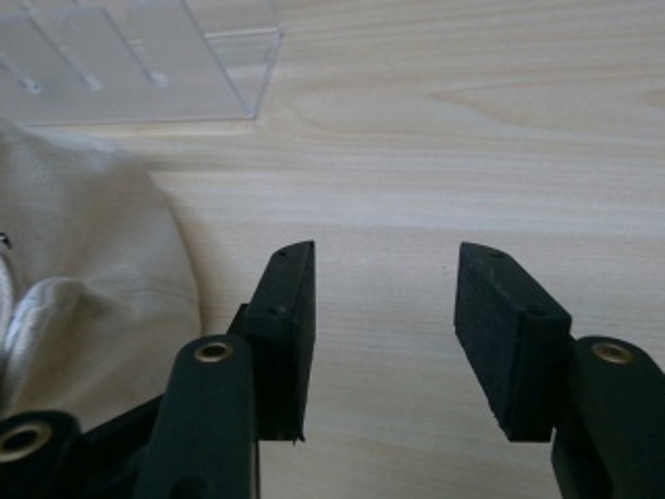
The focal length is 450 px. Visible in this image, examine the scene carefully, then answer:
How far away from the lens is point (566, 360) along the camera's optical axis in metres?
0.070

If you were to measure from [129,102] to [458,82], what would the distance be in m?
0.166

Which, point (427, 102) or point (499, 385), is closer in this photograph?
point (499, 385)

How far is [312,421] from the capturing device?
0.159 meters

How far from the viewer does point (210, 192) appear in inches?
8.48

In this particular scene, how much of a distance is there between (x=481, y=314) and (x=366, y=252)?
97mm

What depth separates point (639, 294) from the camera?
0.149 meters

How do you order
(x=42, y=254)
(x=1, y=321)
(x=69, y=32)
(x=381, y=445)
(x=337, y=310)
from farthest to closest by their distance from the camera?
(x=69, y=32), (x=337, y=310), (x=381, y=445), (x=42, y=254), (x=1, y=321)

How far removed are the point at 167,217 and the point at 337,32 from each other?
0.134 meters

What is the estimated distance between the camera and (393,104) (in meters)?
0.211

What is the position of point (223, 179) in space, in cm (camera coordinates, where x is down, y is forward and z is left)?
(-3.3, 21.7, 5.2)

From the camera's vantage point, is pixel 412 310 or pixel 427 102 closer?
pixel 412 310

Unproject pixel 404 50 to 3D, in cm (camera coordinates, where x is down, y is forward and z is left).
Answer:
(-9.9, 22.4, -3.6)

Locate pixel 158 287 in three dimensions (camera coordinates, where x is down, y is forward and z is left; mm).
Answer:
(13, 157, 60)

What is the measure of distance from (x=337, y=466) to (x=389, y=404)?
1.05 inches

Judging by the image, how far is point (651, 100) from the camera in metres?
0.179

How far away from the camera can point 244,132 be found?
22.7cm

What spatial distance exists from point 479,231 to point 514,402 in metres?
0.108

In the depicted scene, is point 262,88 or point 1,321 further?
point 262,88

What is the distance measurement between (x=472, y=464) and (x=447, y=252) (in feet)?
0.243

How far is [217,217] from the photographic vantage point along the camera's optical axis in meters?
0.208

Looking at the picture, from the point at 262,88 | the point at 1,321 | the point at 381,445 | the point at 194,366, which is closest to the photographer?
the point at 194,366

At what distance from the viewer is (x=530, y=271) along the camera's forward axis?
16.2cm
